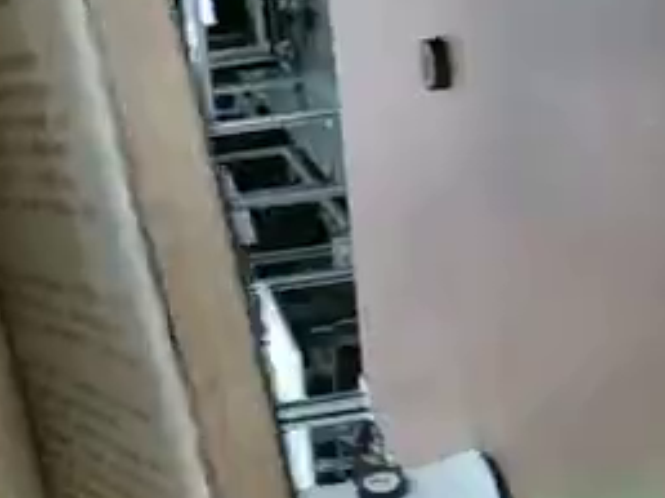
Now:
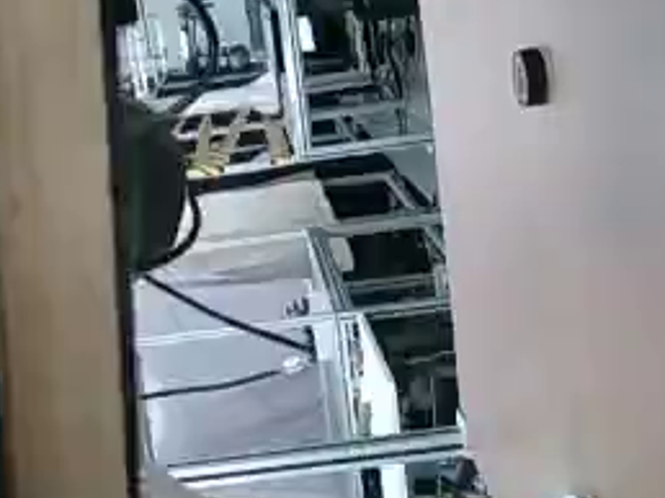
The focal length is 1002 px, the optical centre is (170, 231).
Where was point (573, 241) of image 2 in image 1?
[474, 216]
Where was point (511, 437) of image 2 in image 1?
[419, 396]
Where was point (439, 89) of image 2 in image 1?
[346, 70]
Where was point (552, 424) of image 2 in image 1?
[453, 385]
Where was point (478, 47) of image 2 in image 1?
[383, 33]
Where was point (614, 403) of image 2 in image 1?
[511, 364]
